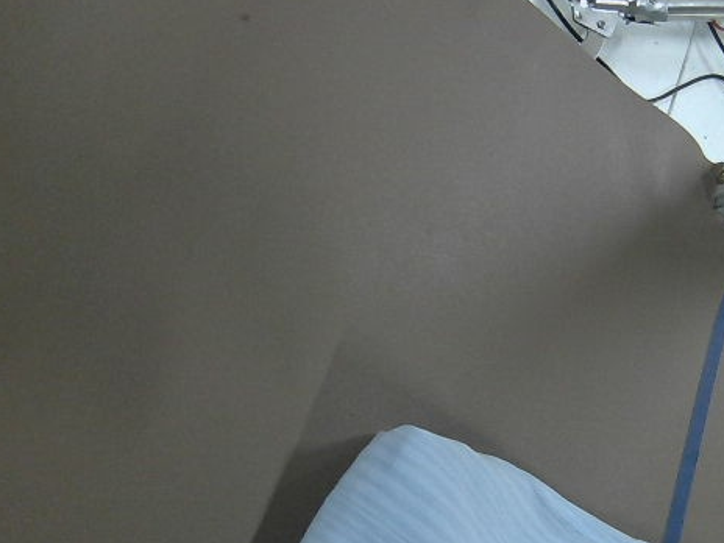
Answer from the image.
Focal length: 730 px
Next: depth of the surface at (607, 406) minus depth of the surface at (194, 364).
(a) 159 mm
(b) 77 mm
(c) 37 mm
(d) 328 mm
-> b
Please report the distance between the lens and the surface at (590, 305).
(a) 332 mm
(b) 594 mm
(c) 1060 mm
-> a
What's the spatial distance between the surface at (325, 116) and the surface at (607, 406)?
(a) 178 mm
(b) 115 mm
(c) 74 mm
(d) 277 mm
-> a
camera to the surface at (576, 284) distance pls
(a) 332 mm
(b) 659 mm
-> a
